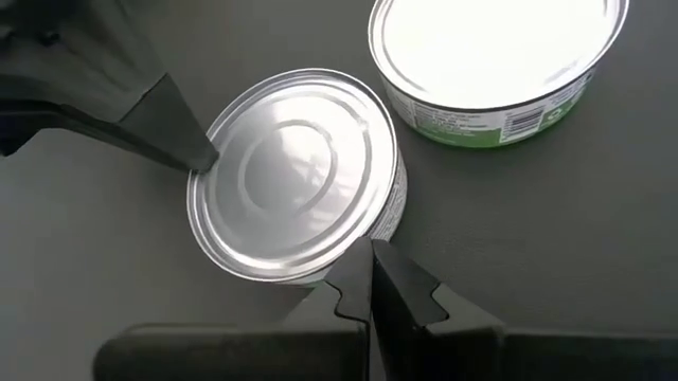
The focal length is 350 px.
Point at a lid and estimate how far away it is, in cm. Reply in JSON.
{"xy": [288, 197], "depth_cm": 13.3}
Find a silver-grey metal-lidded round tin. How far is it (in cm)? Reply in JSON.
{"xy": [485, 61], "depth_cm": 12.8}
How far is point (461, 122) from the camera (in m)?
0.133
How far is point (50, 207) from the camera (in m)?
0.234
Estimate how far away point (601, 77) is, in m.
0.145
